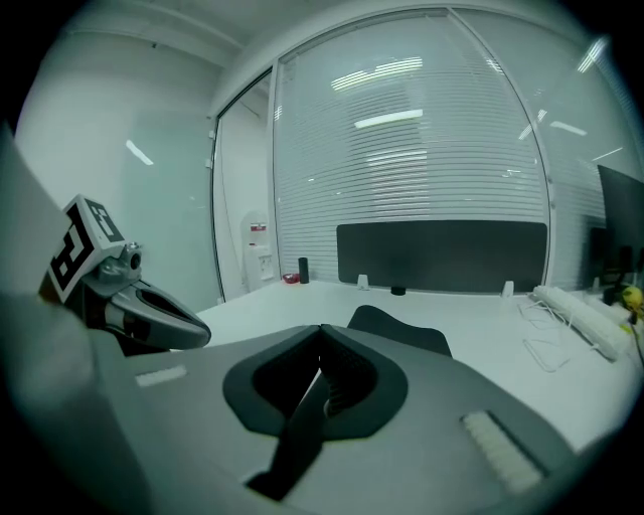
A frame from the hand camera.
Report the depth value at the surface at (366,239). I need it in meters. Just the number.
0.538

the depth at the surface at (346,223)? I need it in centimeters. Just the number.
60.6

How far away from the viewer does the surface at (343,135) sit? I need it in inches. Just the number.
21.8

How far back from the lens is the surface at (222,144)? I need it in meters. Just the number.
1.459

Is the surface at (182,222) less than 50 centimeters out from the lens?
no

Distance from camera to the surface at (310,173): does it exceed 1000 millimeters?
no

